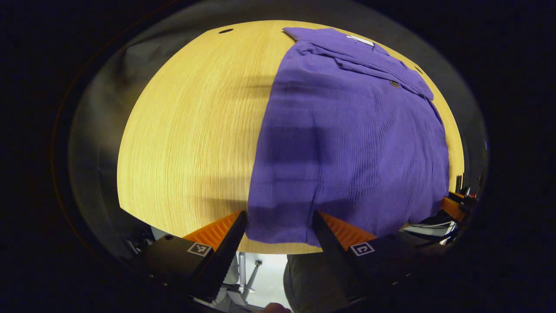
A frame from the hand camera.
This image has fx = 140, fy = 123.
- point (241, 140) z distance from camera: 0.162 m
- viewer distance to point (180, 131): 0.165 m
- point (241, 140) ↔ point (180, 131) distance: 0.103 m
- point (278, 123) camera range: 0.163 m
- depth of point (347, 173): 0.147 m
